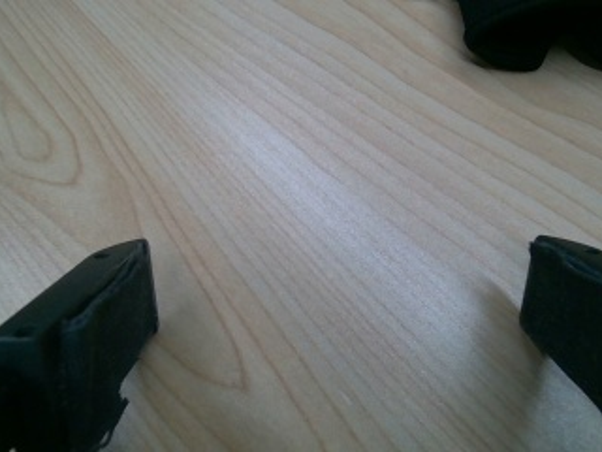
Of the surface at (478, 147) and the surface at (431, 396), which has the smaller depth? Reply in plain English.
It looks like the surface at (431, 396) is nearer.
What depth would a depth sensor at the camera report for the surface at (388, 81), in cm? Reply in plain English.
The surface at (388, 81) sits about 13.6 cm away.
How far is the surface at (397, 179) to the surface at (337, 145), in cm? Reply in plain English.
About 2.1 cm.
The surface at (371, 19): how much farther than the surface at (394, 371), in cm? Reply in plain English.
5.7 cm, approximately.
Could you check if the surface at (397, 179) is closer to the camera than 30 cm?
yes
I'm wondering how far the surface at (478, 147) is from the surface at (431, 396). [cm] Reply in plain English.
Close to 7.4 cm.
What's the distance to the surface at (337, 145) from the camera position, in cm? Reply in plain English.
The camera is 12.4 cm from the surface at (337, 145).
What is the Euclidean distance between the surface at (388, 81) and the surface at (371, 19), in cm? Reply in plain English.
Roughly 3.2 cm.
